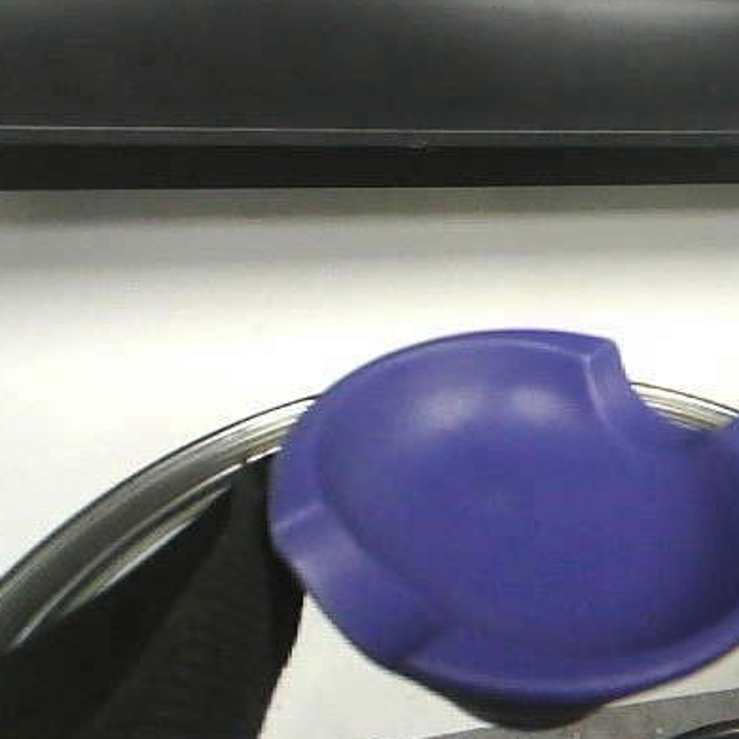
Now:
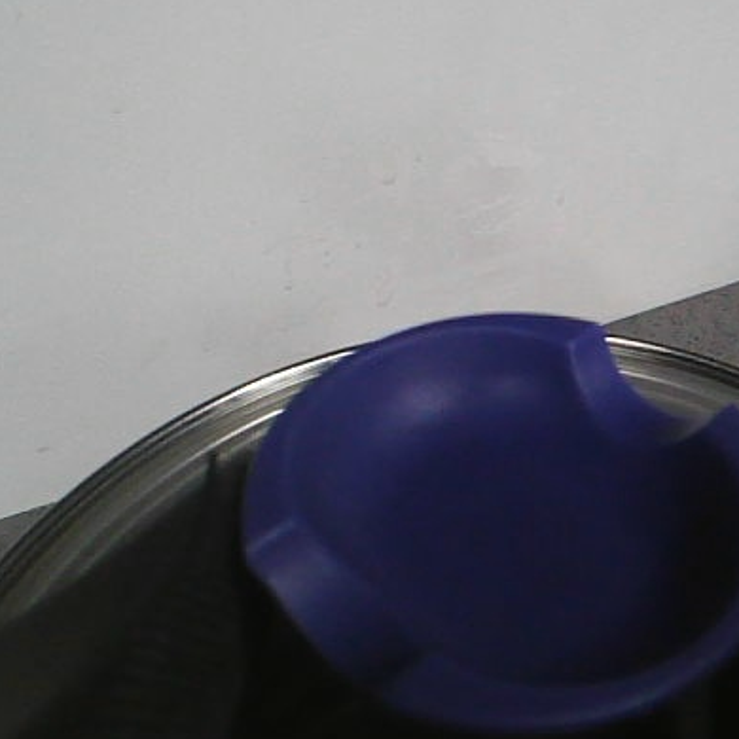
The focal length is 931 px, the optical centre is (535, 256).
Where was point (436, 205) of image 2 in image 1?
hidden
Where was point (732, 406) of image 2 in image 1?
on the gripper
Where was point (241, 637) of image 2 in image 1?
on the gripper
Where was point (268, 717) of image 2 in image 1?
on the gripper
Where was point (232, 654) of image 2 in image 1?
on the gripper
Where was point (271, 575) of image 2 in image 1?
on the gripper
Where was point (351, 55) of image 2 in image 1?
hidden
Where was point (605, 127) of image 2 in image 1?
out of view
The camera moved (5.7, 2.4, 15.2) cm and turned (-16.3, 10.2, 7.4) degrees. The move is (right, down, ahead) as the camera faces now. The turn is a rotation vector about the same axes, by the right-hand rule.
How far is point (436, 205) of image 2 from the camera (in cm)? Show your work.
Same point in image 1: hidden, so can't triangulate
Estimated depth ≈ 39.3 cm
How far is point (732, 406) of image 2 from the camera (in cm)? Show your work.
Same point in image 1: it moves with the camera, so can't triangulate
Estimated depth ≈ 11.5 cm
